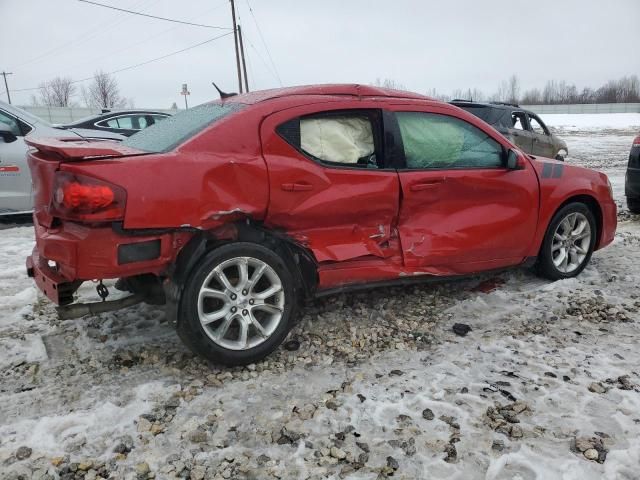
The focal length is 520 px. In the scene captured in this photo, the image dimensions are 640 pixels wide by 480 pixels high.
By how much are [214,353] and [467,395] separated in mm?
1429

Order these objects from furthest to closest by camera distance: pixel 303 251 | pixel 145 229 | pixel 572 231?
pixel 572 231, pixel 303 251, pixel 145 229

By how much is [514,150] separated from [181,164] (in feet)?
8.50

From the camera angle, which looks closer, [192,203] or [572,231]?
[192,203]

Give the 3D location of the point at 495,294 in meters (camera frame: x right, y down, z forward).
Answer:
(1.46, 0.45, 4.30)

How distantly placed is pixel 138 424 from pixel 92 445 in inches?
8.8

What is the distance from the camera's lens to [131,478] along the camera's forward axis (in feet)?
7.16

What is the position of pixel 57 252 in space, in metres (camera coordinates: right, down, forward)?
(-1.40, 0.07, 2.76)

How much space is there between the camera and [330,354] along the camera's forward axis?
10.8 ft

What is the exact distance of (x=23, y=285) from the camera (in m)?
4.44

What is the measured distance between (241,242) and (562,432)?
6.36 feet

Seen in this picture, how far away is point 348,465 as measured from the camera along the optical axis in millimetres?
2281

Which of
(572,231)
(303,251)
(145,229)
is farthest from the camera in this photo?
(572,231)

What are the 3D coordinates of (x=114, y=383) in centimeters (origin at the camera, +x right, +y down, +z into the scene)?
(-116, 81, 293)

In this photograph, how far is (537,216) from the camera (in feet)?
13.8

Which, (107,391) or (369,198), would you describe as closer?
(107,391)

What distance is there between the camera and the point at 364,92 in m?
3.59

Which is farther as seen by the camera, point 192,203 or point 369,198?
point 369,198

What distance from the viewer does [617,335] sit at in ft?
11.6

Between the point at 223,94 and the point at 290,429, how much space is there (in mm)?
2662

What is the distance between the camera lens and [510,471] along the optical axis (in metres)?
2.22

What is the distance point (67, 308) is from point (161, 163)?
3.28 feet

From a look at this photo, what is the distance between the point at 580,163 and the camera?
561 inches
